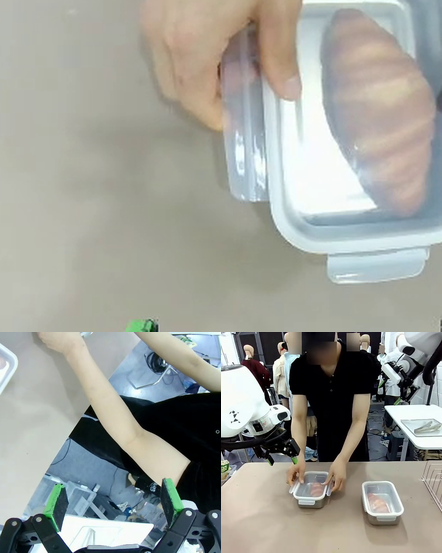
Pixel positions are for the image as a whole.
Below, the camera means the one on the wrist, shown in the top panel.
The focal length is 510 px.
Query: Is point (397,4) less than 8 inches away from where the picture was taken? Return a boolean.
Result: False
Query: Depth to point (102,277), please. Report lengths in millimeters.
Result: Around 369 millimeters.
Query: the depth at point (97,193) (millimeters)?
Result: Around 367 millimeters.
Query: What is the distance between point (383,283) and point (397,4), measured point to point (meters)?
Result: Around 0.202 meters.
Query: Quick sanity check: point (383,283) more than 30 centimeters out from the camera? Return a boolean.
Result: True
